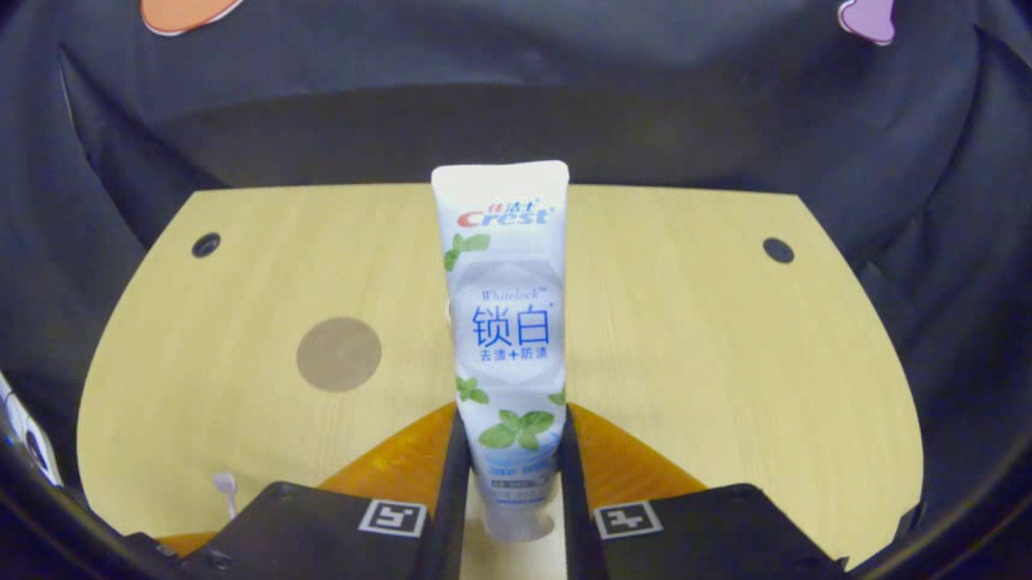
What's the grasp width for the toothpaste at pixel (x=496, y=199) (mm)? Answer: around 31 mm
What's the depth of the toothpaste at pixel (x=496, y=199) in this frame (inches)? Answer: around 4.1 in
